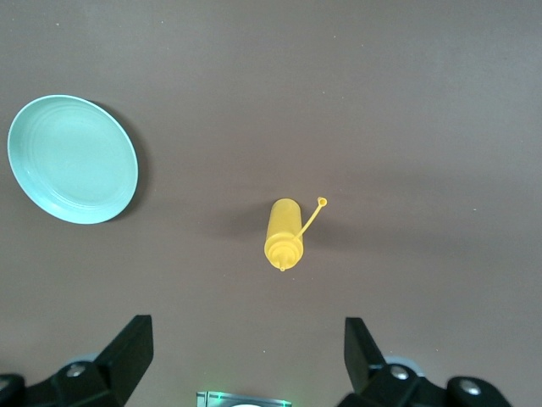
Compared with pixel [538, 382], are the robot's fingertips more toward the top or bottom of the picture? The robot's fingertips are closer to the top edge than pixel [538, 382].
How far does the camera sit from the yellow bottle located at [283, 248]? The camera is separated from the yellow bottle located at [283, 248] by 36.0 centimeters.
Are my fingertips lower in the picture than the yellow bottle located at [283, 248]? Yes.
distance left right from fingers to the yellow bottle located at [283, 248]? Compared with the fingertips, the yellow bottle located at [283, 248] sits off to the side by 2.4 centimeters to the right.
